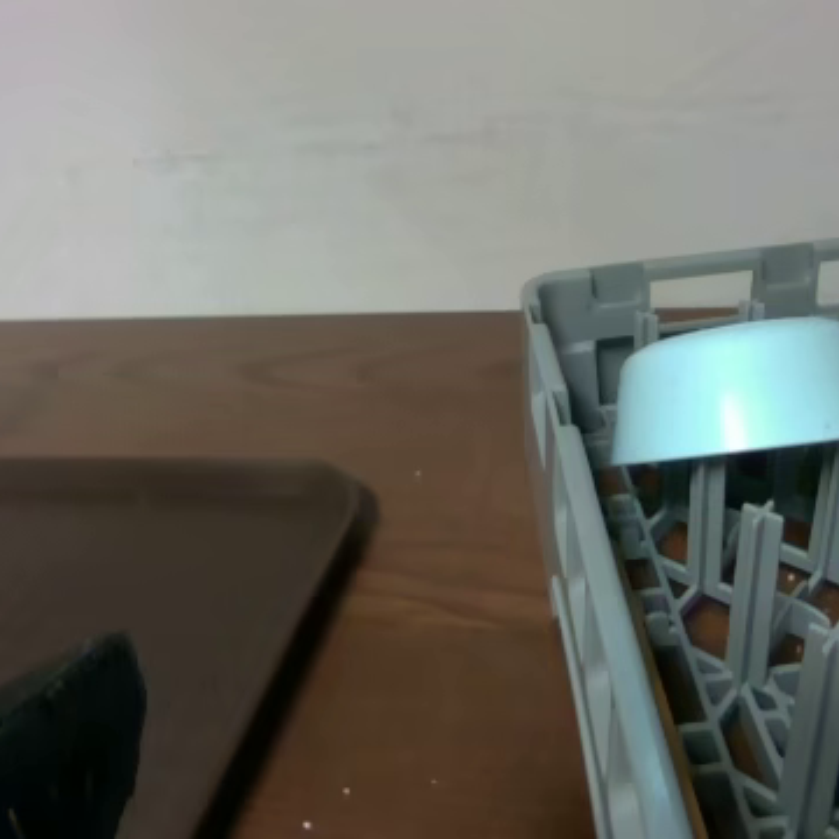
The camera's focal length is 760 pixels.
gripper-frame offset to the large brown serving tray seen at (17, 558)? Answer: Left: 10.4 inches / down: 6.7 inches / forward: 10.5 inches
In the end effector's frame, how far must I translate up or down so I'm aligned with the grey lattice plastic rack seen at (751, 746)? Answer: Down: 5.9 inches
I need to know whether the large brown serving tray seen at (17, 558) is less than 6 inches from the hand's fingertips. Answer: Nope
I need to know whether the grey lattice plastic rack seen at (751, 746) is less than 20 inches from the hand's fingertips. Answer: Yep
